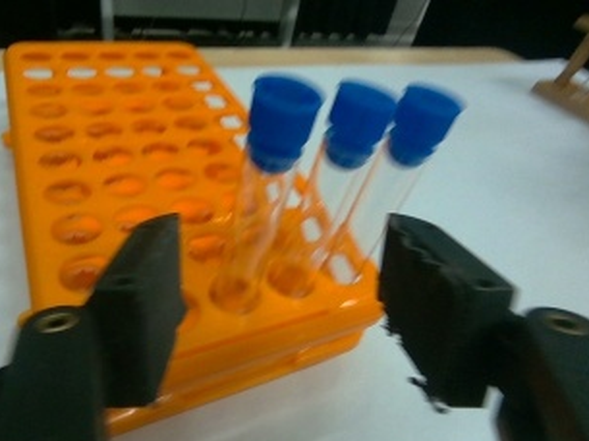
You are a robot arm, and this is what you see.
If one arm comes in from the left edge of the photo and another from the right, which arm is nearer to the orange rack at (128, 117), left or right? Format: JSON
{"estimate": "left"}

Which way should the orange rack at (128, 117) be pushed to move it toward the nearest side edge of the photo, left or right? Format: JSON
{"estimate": "left"}

